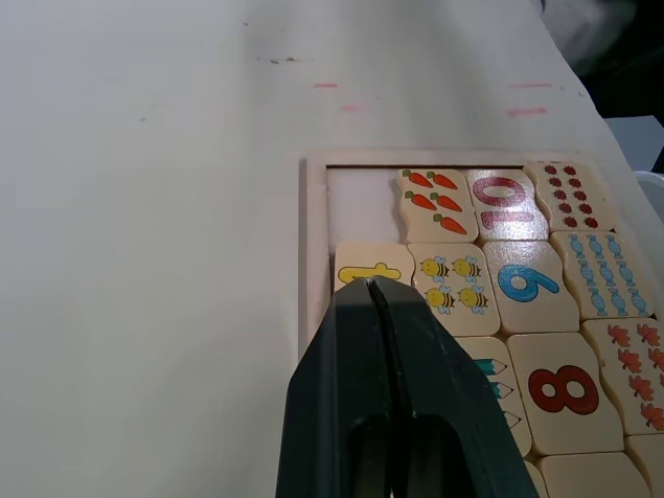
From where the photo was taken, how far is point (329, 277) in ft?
0.48

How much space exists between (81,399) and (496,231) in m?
0.15

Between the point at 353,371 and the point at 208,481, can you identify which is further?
the point at 208,481

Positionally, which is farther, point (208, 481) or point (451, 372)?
point (208, 481)

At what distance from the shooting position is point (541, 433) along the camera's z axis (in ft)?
0.39

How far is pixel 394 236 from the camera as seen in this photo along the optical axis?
15.7 centimetres

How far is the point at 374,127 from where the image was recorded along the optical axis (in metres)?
0.19

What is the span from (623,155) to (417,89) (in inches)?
4.03

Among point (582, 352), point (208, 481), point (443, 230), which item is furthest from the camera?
point (443, 230)

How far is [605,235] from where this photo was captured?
16.0 centimetres

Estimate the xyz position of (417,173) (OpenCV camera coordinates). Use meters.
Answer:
(0.036, -0.032, 0.173)

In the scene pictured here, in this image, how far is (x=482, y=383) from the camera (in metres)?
0.06

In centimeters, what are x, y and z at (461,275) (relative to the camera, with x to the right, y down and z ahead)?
(4.6, 1.0, 14.7)

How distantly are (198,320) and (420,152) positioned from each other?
117mm

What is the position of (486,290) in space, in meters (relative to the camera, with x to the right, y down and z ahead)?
(0.054, 0.014, 0.144)

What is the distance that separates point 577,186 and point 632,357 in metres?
0.07

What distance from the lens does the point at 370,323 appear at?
0.244ft

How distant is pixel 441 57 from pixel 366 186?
0.11m

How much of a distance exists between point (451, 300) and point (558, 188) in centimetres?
7.6

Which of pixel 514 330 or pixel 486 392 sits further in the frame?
pixel 514 330

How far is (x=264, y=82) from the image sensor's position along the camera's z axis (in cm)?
20.7

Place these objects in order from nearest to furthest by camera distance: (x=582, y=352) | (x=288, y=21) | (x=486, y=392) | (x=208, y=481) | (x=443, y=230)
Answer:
(x=486, y=392)
(x=208, y=481)
(x=582, y=352)
(x=443, y=230)
(x=288, y=21)

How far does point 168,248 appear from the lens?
6.02 inches
